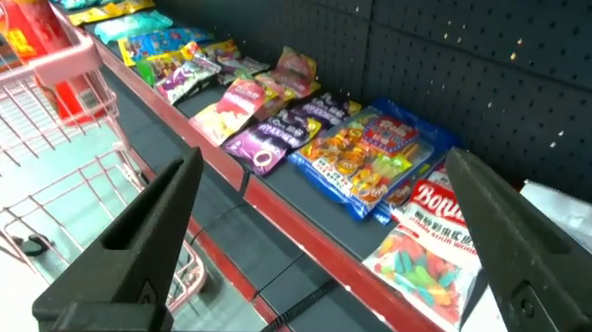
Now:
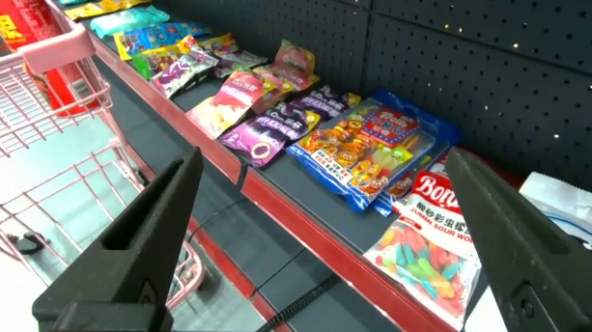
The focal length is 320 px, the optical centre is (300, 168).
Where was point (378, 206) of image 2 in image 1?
[377, 214]
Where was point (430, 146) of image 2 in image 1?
[428, 154]
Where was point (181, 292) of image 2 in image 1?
[183, 295]
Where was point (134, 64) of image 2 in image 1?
[138, 70]
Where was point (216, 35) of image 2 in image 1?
[219, 40]
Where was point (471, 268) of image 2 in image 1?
[467, 277]
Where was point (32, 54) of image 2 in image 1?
[43, 68]
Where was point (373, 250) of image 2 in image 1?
[372, 257]
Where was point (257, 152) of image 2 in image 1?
[259, 159]
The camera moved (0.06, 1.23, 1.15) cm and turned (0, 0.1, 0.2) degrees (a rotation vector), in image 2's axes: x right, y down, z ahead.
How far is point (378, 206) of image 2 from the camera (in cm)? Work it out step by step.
Match in image 1: (377, 214)
Lens distortion: small
Corrected for the turn = (377, 214) rotated by (0, -0.1, -0.2) degrees = (377, 214)
Parallax in y = 214 − 206 = 8 px, too small to triangulate
Depth by eye ≈ 44.5 cm
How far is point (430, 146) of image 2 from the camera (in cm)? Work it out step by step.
Match in image 1: (428, 154)
Lens distortion: small
Corrected for the turn = (428, 154) rotated by (0, -0.1, -0.2) degrees = (427, 154)
Parallax in y = 154 − 146 = 8 px, too small to triangulate
Depth by eye ≈ 49.1 cm
